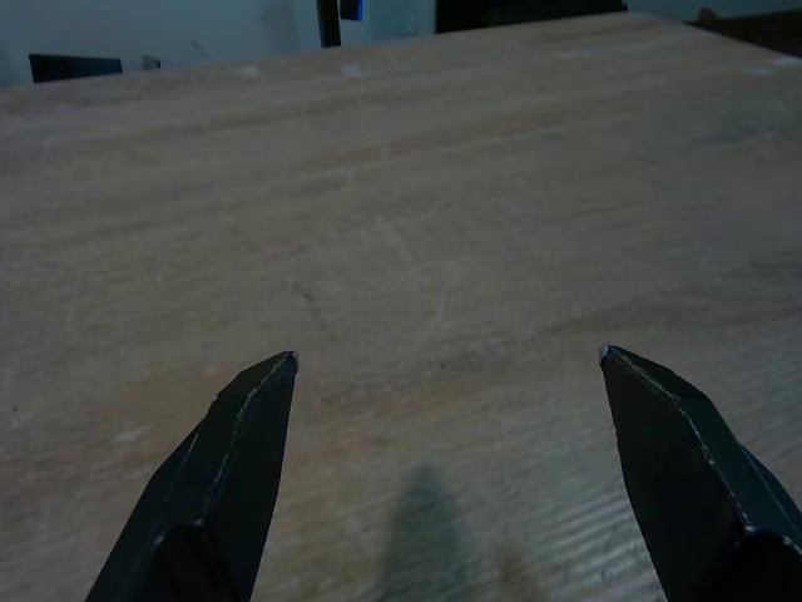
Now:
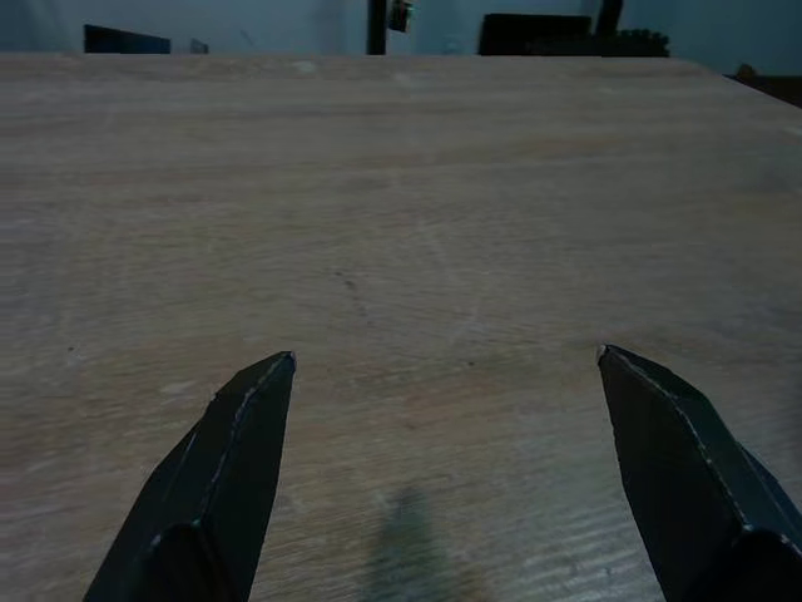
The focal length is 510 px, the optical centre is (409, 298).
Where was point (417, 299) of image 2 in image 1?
[381, 302]
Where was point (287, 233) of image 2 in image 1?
[240, 251]
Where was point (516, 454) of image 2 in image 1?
[496, 458]
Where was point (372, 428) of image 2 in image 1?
[342, 450]
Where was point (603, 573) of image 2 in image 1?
[598, 577]
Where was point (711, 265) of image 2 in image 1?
[683, 224]
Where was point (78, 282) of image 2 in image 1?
[20, 334]
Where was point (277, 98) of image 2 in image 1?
[222, 108]
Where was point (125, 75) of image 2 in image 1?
[62, 104]
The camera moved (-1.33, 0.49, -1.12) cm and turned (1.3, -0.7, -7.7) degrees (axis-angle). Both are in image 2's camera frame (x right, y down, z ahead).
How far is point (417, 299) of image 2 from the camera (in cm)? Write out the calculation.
Same point in image 1: (381, 302)
Lens distortion: small
Corrected for the turn = (381, 302) rotated by (-1.3, 0.7, 7.7) degrees = (386, 310)
Disparity in x = 386 - 417 = -31 px
Pixels from centre = 386 - 409 = -23 px
Depth = (focal length * move right - pixels from centre * move ahead) / disparity = (510 * (-1.33) - (-23) * (-1.12)) / (-31) = (-678.3 - 25.76) / (-31) = -704.06 / (-31) = 22.7 cm
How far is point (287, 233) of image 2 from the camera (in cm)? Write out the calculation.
Same point in image 1: (240, 251)
Lens distortion: small
Corrected for the turn = (240, 251) rotated by (-1.3, 0.7, 7.7) degrees = (254, 241)
Disparity in x = 254 - 287 = -33 px
Pixels from centre = 254 - 409 = -155 px
Depth = (focal length * move right - pixels from centre * move ahead) / disparity = (510 * (-1.33) - (-155) * (-1.12)) / (-33) = (-678.3 - 173.6) / (-33) = -851.9 / (-33) = 25.8 cm
